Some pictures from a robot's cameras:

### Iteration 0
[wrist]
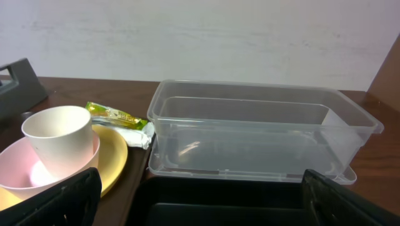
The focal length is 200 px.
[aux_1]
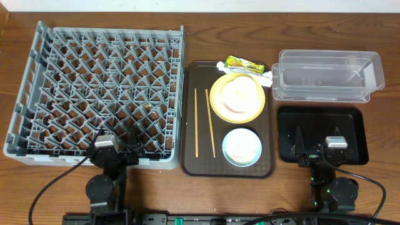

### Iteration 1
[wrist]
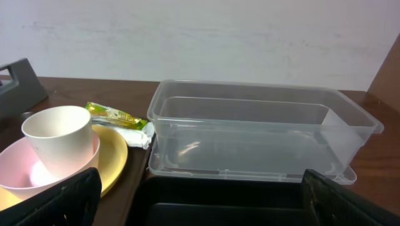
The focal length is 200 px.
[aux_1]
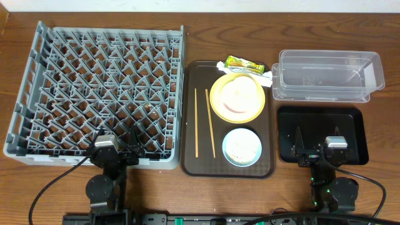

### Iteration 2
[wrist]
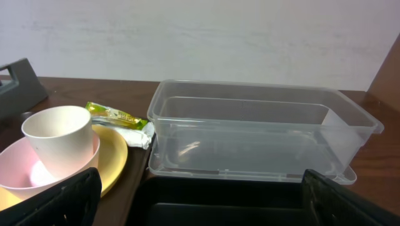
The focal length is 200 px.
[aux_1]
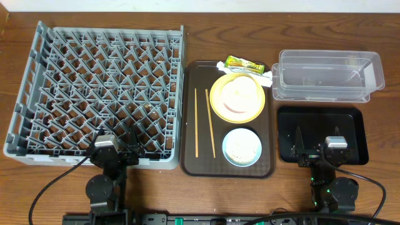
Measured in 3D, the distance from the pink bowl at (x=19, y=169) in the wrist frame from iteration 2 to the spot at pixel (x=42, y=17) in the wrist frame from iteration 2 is 0.449 metres.
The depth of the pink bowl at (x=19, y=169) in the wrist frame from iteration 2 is 0.268 metres.
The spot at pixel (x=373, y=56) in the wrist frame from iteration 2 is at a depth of 0.570 metres.
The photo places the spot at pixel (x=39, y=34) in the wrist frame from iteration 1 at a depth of 0.550 metres.
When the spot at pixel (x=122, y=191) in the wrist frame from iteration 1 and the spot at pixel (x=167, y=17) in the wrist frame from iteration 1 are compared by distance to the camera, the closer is the spot at pixel (x=122, y=191) in the wrist frame from iteration 1.
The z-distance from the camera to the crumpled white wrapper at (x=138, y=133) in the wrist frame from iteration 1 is 0.345 metres.
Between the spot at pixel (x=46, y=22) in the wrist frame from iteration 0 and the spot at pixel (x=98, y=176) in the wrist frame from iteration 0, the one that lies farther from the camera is the spot at pixel (x=46, y=22) in the wrist frame from iteration 0.
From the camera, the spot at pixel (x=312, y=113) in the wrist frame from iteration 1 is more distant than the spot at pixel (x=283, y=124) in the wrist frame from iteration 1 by 0.113 metres.
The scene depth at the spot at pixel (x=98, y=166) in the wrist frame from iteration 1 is 0.295 metres.
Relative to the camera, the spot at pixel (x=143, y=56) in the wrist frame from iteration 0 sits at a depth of 0.575 metres.
